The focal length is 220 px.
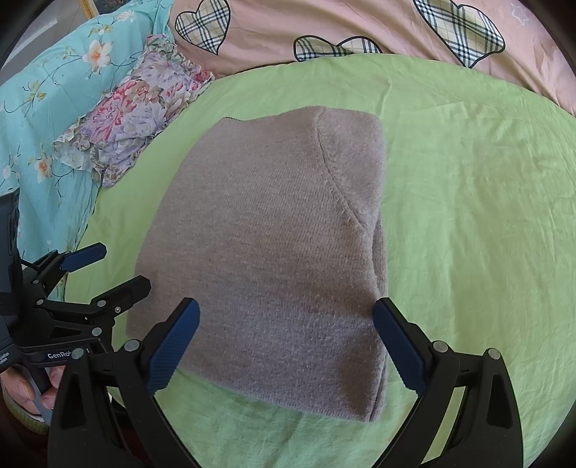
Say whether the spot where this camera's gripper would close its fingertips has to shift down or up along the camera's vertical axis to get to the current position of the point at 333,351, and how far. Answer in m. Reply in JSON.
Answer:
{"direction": "down", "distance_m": 0.031}

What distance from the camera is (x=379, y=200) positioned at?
0.151m

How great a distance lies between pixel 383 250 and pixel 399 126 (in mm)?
198

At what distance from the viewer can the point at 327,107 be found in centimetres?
21.0

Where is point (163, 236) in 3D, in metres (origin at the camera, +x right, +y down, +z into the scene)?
(-0.110, -0.001, 0.177)

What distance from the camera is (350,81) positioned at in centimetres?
30.4

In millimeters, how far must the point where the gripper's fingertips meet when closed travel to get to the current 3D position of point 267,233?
46

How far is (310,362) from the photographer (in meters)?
0.118

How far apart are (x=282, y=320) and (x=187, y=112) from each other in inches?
21.48

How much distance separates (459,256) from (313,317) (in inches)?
5.42

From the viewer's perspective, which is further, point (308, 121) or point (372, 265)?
point (308, 121)

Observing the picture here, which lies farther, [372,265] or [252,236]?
[252,236]

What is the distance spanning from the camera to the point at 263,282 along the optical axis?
13.8 centimetres

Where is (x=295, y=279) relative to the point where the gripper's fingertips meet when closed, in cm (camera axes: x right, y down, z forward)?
(0.4, -1.0, 0.3)

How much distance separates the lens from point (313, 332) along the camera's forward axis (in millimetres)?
123

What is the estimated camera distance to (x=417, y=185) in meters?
0.194

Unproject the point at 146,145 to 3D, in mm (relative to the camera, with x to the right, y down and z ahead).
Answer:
(-357, -233, 445)

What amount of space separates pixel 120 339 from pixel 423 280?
320 mm

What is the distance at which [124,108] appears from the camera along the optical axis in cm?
36.2

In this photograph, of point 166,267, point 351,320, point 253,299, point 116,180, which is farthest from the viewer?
point 116,180

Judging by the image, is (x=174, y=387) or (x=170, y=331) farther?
(x=174, y=387)

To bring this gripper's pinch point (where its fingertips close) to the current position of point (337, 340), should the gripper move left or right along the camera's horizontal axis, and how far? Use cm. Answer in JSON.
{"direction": "right", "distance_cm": 2.9}

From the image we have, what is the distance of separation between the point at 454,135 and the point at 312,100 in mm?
222

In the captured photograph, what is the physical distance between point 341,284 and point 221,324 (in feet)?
0.276

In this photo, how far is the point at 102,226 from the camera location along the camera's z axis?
0.315m

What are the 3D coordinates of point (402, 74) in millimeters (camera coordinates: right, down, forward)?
(209, -292, 275)

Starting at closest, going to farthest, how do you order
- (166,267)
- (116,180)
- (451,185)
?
(166,267)
(451,185)
(116,180)
